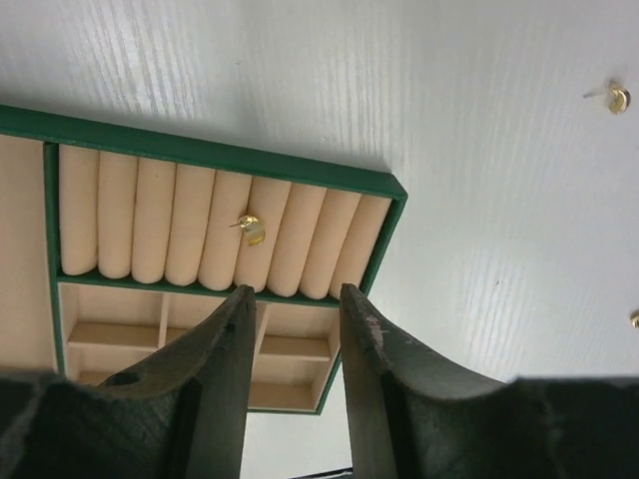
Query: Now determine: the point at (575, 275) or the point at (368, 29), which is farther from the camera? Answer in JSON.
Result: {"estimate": "point at (575, 275)"}
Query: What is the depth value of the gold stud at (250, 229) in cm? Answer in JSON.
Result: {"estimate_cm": 19.3}
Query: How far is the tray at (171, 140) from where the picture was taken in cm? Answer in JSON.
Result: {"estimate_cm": 18.2}
